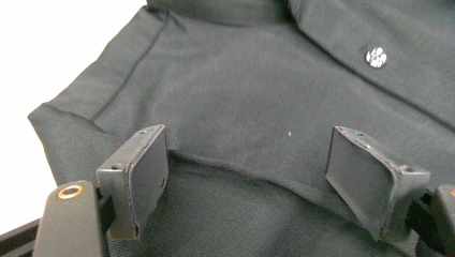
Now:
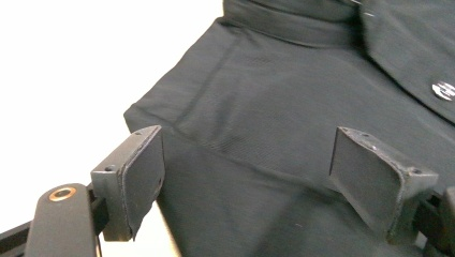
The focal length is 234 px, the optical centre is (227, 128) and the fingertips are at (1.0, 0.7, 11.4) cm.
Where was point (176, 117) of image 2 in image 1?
[93, 112]
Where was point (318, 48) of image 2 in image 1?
[246, 26]
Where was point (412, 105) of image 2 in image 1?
[349, 77]
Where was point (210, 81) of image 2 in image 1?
[134, 72]
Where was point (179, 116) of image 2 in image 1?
[97, 111]
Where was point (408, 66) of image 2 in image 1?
[339, 35]
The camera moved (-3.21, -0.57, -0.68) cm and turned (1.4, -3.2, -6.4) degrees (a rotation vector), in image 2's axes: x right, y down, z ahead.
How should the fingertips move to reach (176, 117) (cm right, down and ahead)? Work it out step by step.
Match in image 1: (93, 112)
Lens distortion: small
Corrected for the turn = (93, 112) rotated by (-1.4, 3.2, 6.4) degrees = (112, 104)
Disparity in x = 112 - 176 = -64 px
Pixels from centre = 112 - 227 = -115 px
Depth = (focal length · move right - pixels from centre · move ahead) / disparity = (234 · (-3.21) - (-115) · (-0.68)) / (-64) = (-751.14 - 78.2) / (-64) = -829.34 / (-64) = 13.0 cm
Right of the camera = (x - centre x) · depth / focal length = (176 - 227) · 13.0 / 234 = -2.8 cm
Down from the camera = (y - centre y) · depth / focal length = (117 - 128) · 13.0 / 234 = -0.6 cm
From the fingertips = (right, down, depth) - fingertips = (-2.8, -0.6, 13.0) - (1.0, 0.7, 11.4) = (-3.8, -1.3, 1.6) cm
Between the fingers? no
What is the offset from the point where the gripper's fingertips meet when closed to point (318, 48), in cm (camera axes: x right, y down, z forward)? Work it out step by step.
Match in image 1: (246, 26)
Lens distortion: small
Corrected for the turn = (246, 26) rotated by (-1.4, 3.2, 6.4) degrees = (270, 35)
Disparity in x = 270 - 318 = -48 px
Pixels from centre = 270 - 227 = 43 px
Depth = (focal length · move right - pixels from centre · move ahead) / disparity = (234 · (-3.21) - 43 · (-0.68)) / (-48) = (-751.14 - (-29.24)) / (-48) = -721.9 / (-48) = 15.0 cm
Right of the camera = (x - centre x) · depth / focal length = (318 - 227) · 15.0 / 234 = 5.8 cm
Down from the camera = (y - centre y) · depth / focal length = (48 - 128) · 15.0 / 234 = -5.1 cm
From the fingertips = (right, down, depth) - fingertips = (5.8, -5.1, 15.0) - (1.0, 0.7, 11.4) = (4.8, -5.8, 3.6) cm
Between the fingers? no
